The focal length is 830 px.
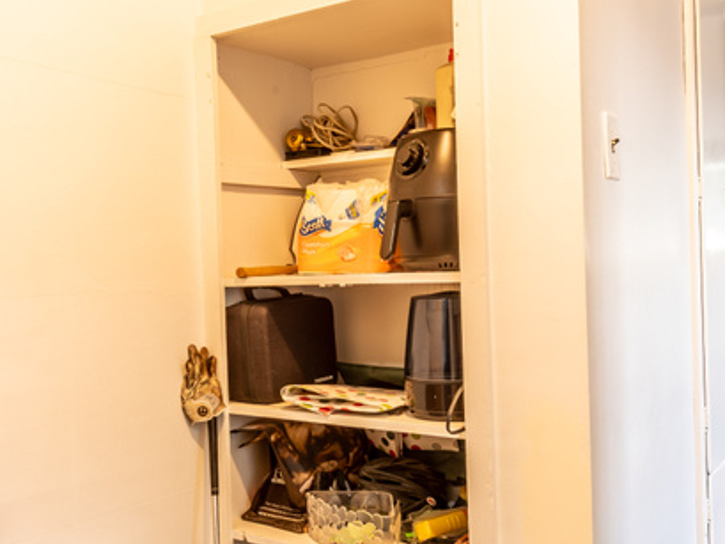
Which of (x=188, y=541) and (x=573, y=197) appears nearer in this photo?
(x=573, y=197)

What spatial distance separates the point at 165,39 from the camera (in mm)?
1891

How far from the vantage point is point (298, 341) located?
2008 millimetres

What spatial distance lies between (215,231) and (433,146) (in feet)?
1.89

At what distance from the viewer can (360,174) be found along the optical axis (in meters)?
2.18

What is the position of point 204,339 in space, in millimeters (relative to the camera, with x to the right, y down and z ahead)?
(-388, 163, 1984)

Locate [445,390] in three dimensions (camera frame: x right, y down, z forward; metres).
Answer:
(0.17, 0.24, 1.72)

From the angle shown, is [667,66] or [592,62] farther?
[667,66]

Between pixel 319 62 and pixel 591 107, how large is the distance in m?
0.91

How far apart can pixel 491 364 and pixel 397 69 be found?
3.01 feet

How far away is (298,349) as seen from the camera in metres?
2.00

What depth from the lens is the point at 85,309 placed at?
65.8 inches

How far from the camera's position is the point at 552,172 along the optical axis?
154 cm

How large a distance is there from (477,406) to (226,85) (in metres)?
0.99

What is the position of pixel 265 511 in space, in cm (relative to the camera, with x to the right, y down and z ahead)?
(-24, 59, 202)

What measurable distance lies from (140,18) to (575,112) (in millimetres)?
975

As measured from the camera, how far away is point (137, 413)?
1.79 meters

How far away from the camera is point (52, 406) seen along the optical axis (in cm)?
159

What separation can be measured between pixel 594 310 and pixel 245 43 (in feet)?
3.49

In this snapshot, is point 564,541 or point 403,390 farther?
point 403,390

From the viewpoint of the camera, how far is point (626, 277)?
176cm
